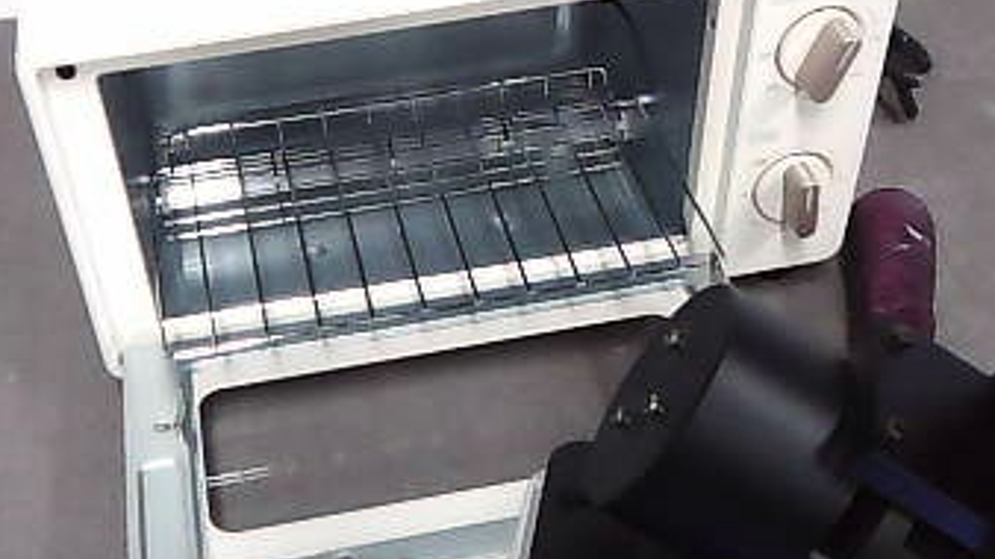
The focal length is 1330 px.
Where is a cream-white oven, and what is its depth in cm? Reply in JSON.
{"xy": [398, 83], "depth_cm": 76.0}
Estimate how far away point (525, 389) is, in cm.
64.5
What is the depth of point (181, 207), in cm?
70.8
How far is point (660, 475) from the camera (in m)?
0.301
